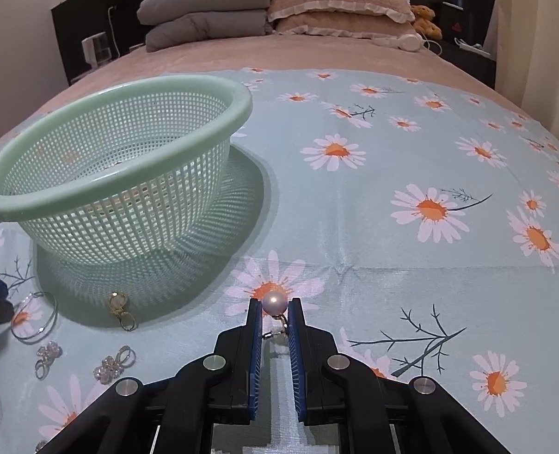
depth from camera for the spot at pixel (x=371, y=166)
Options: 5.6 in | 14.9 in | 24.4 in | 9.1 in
9.1 in
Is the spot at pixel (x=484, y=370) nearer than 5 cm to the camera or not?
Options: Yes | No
No
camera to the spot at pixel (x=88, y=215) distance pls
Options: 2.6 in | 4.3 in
4.3 in
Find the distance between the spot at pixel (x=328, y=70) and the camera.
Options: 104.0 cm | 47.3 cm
47.3 cm
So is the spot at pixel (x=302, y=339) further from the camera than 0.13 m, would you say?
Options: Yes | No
No
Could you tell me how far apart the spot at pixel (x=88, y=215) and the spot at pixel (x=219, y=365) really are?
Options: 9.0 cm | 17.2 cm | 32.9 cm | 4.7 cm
9.0 cm
